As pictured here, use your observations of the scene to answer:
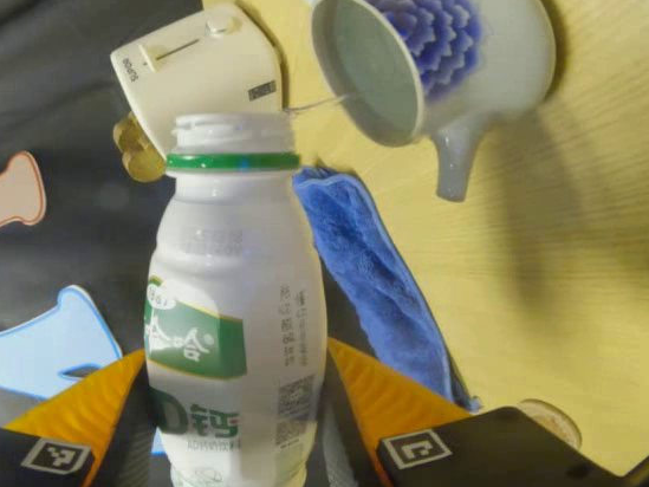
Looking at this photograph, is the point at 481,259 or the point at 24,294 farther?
the point at 24,294

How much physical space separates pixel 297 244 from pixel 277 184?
0.020 m

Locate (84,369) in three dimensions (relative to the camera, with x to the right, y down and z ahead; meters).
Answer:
(-0.351, 0.244, 0.476)

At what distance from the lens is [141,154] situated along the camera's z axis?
14.97 inches

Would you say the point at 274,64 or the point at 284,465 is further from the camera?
the point at 274,64

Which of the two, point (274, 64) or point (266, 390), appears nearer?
point (266, 390)

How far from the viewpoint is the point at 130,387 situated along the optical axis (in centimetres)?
10.5

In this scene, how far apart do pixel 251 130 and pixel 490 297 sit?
0.880 feet

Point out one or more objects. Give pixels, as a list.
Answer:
- white water bottle (235, 307)
- open white teapot (472, 47)
- round tan coaster (549, 421)

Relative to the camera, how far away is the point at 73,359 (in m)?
0.471

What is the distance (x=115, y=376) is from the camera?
108mm

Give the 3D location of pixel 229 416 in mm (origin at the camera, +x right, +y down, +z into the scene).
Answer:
(-24, 60, 101)

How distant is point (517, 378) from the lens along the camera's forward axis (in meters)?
0.294

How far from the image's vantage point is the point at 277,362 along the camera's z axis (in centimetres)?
10.4

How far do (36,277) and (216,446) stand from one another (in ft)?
1.771

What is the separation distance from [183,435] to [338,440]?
5.1cm

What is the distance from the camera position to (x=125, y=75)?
0.280 meters

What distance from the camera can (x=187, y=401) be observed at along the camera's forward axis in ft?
0.332
